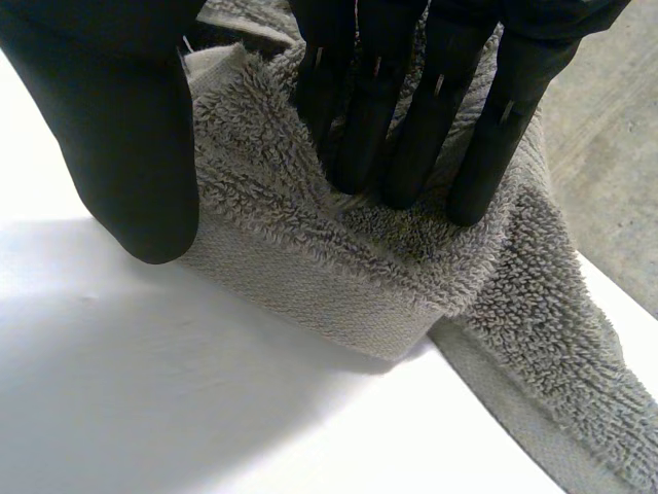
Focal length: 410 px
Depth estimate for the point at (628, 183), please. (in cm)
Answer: About 49.5cm.
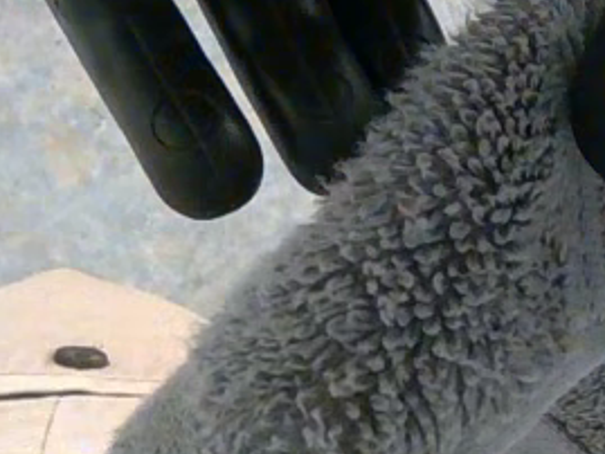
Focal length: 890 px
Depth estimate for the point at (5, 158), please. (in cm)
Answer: About 60.2cm.
